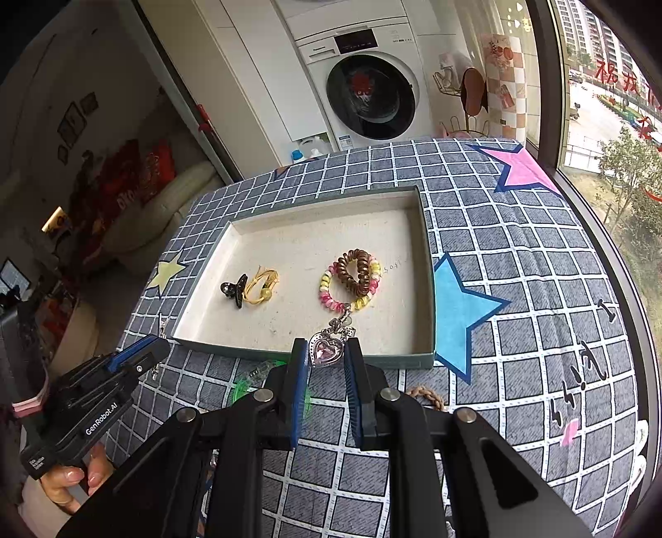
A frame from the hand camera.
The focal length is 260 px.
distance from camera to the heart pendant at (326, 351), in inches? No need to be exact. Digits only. 5
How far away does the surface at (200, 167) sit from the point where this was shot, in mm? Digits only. 1191
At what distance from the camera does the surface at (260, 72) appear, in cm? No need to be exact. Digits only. 102
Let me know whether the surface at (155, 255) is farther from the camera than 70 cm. Yes
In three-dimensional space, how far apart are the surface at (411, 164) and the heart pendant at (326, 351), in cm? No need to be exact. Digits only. 36
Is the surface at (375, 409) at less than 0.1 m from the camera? Yes
